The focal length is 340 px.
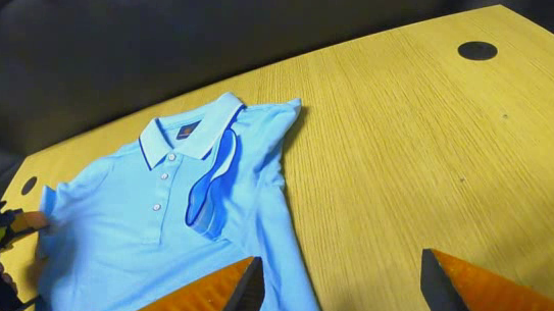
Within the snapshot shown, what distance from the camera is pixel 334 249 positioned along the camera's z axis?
0.768ft

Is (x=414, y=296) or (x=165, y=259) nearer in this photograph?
(x=414, y=296)

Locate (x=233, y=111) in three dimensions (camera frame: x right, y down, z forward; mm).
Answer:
(-58, -63, 420)

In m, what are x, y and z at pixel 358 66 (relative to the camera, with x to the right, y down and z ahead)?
(0.106, -0.133, 0.408)

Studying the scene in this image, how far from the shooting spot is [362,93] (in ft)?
1.181

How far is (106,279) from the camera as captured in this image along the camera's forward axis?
28.1cm

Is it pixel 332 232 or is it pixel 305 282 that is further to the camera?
pixel 332 232

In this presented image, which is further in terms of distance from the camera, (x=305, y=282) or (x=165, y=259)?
(x=165, y=259)

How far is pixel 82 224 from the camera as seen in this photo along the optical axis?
358 millimetres

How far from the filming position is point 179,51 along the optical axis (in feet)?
1.528

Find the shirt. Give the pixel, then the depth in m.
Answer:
[141, 236], 0.312 m

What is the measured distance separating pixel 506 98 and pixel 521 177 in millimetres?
116

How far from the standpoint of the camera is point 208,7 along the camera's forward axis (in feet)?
1.371

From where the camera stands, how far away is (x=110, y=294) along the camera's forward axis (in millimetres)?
267

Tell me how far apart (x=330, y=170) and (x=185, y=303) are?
0.683 ft

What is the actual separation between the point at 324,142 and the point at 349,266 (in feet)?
0.488

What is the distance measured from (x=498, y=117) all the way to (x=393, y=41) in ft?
0.761

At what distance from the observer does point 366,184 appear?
0.266 metres
